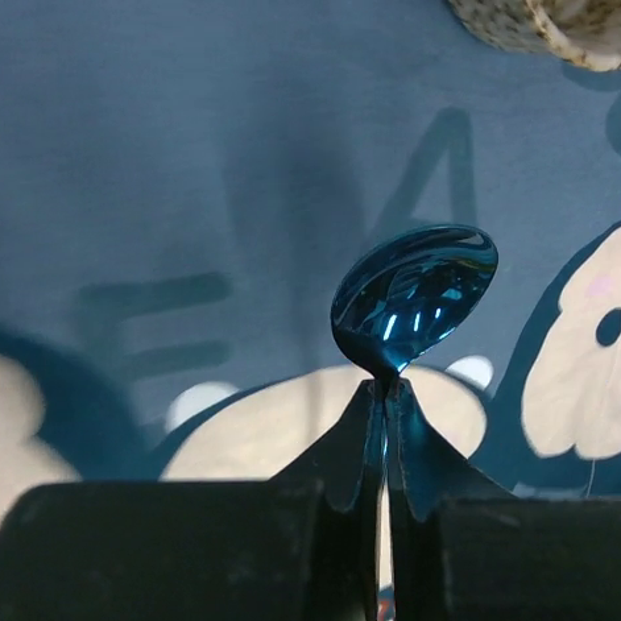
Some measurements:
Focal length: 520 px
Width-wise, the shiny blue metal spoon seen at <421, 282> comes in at 3 cm.
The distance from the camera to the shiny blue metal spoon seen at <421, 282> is 13 cm.
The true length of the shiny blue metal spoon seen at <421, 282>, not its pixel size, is 5 cm.
